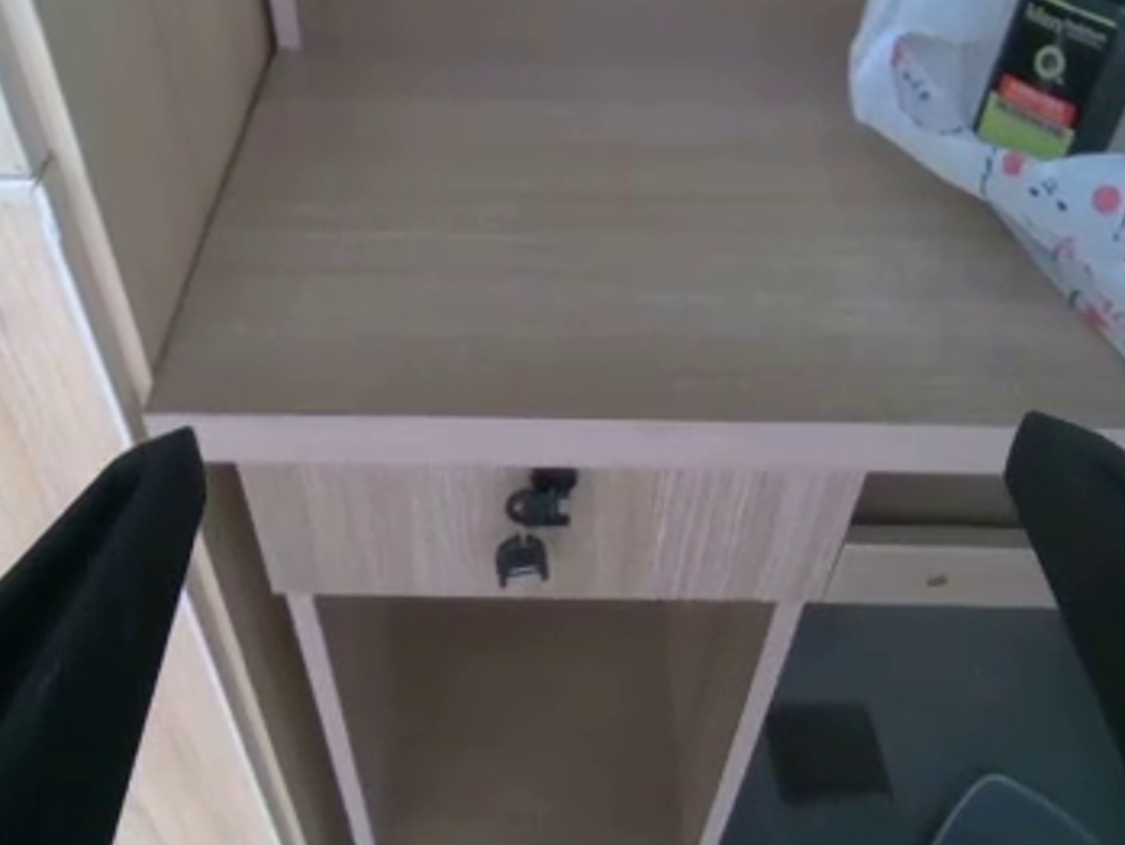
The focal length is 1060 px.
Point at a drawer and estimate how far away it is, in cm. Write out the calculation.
Position in the image: (369, 530)
Opposite edges: (258, 529), (842, 537)
Size in pixels = sqrt((842 - 258)^2 + (537 - 529)^2) = 584 px
Actual size ≈ 28.8 cm
Depth = focal length * actual size / size in pixels = 1060 * 28.8 / 584 = 52.3 cm
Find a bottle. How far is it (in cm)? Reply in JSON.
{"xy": [1094, 14], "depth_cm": 49.8}
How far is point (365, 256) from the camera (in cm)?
51.7
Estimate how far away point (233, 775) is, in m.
0.69
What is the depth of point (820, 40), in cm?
67.0
